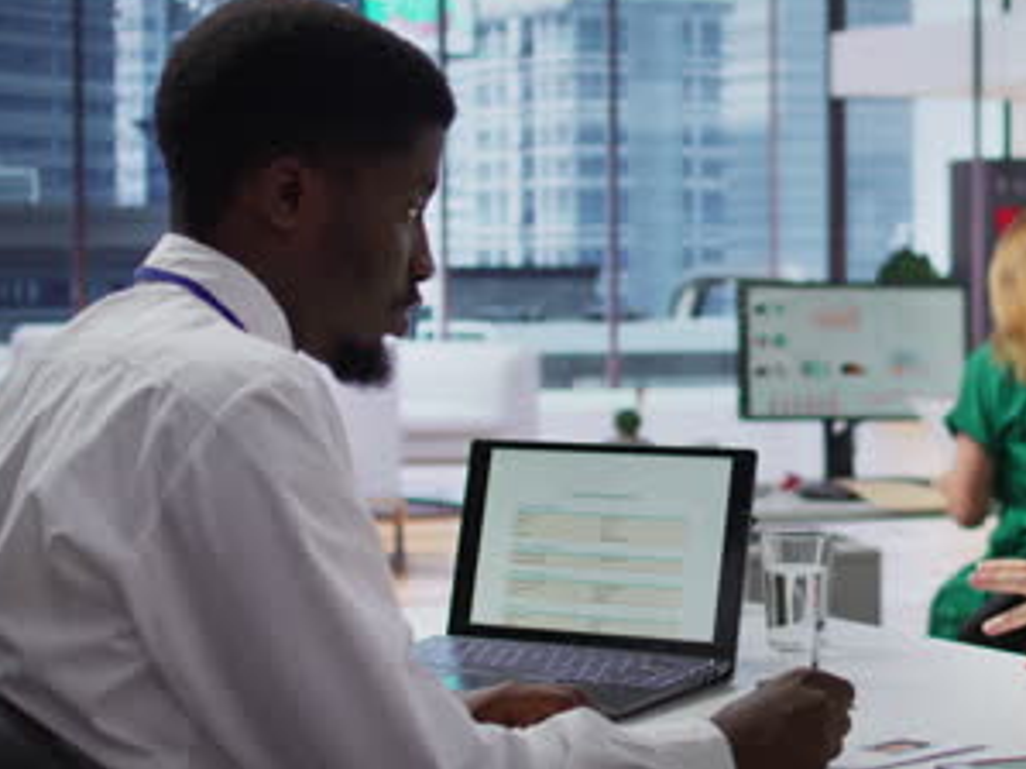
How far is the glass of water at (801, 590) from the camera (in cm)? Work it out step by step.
Edge pixels: (797, 530), (797, 664)
Physical size ≈ 13.9 cm
Size in the image = 664 − 530 = 134 px
Focal length ≈ 1770 px
Distance from the camera = focal length × physical size ÷ size in the image = 1770 × 13.9 ÷ 134 = 183.6 cm
